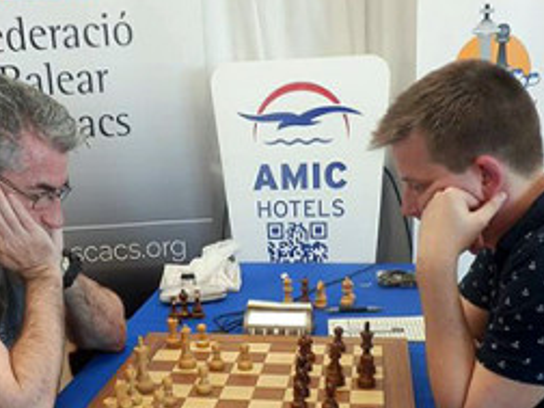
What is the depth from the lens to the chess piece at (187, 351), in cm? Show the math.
Edge pixels: (187, 326), (187, 370)
Physical size parallel to the image plane ≈ 9.8 cm
Size in pixels = 370 - 326 = 44 px
Focal length ≈ 710 px
Depth = focal length × physical size / size in pixels = 710 × 9.8 / 44 = 158.1 cm
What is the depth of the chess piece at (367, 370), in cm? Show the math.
Edge pixels: (366, 352), (366, 389)
Physical size parallel to the image plane ≈ 7.4 cm
Size in pixels = 389 - 352 = 37 px
Depth = focal length × physical size / size in pixels = 710 × 7.4 / 37 = 142.0 cm
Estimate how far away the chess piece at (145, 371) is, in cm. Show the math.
Edge pixels: (138, 347), (149, 394)
Physical size parallel to the image plane ≈ 9.9 cm
Size in pixels = √((149 - 138)² + (394 - 347)²) = 48 px
Depth = focal length × physical size / size in pixels = 710 × 9.9 / 48 = 146.4 cm
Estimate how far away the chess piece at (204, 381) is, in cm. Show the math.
Edge pixels: (203, 362), (203, 396)
Physical size parallel to the image plane ≈ 6.8 cm
Size in pixels = 396 - 362 = 34 px
Depth = focal length × physical size / size in pixels = 710 × 6.8 / 34 = 142.0 cm
